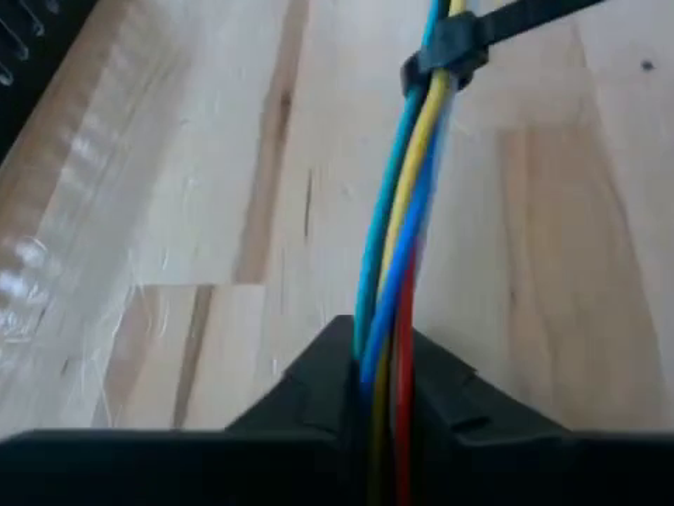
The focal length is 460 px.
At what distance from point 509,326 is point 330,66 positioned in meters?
0.091

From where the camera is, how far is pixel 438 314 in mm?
101

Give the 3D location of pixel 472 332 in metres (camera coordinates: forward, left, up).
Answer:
(0.097, -0.029, -0.017)

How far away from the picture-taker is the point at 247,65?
14.6 centimetres

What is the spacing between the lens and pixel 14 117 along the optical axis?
0.167 meters

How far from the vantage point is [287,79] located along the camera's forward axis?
140 mm

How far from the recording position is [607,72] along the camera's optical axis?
117 mm

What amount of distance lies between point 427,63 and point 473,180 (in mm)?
40

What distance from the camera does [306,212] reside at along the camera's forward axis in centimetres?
11.8

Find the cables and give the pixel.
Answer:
[406,211]

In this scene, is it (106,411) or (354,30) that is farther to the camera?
(354,30)

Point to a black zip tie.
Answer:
(448, 56)

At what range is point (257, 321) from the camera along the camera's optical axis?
107mm

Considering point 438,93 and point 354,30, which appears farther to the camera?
point 354,30

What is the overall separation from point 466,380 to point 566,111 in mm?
79

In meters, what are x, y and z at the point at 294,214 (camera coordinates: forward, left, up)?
(0.118, 0.011, 0.010)

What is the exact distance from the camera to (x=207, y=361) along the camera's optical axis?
106 millimetres

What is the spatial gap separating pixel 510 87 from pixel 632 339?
0.069 m

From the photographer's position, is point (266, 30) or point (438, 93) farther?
point (266, 30)
